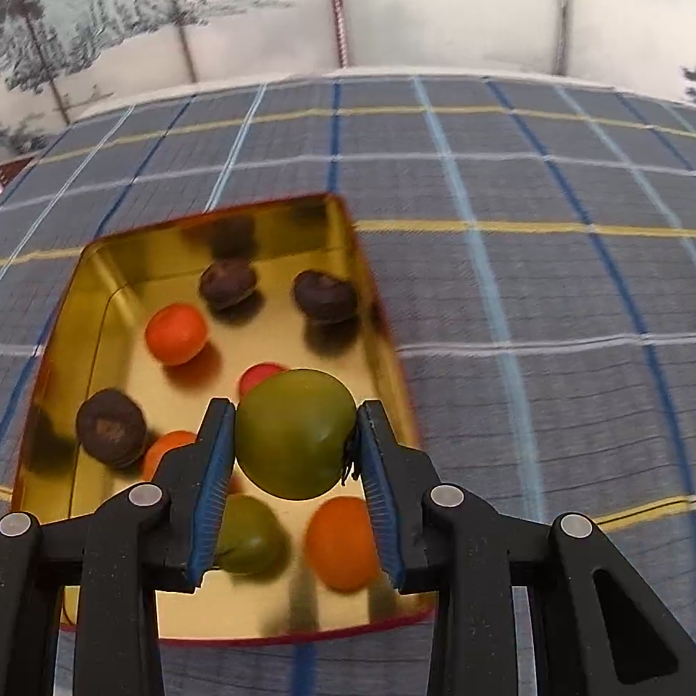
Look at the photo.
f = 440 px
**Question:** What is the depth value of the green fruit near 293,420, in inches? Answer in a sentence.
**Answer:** The distance between the lens and the green fruit near 293,420 is 4.2 in.

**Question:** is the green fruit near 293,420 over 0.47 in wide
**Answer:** Yes

